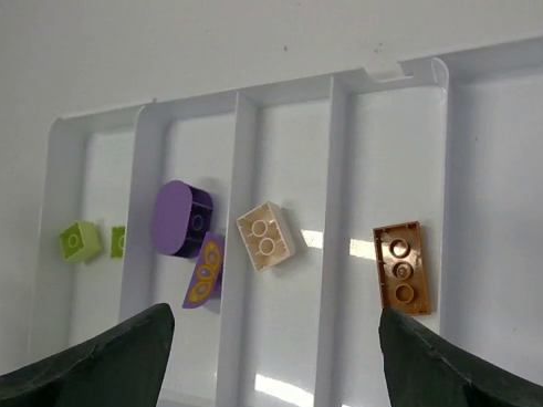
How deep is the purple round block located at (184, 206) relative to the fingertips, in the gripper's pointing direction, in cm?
18.1
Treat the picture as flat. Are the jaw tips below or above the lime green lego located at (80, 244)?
Below.
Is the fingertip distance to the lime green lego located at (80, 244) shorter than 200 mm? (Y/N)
N.
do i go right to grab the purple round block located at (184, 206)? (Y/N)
N.
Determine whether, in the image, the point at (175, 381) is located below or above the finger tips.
Below.
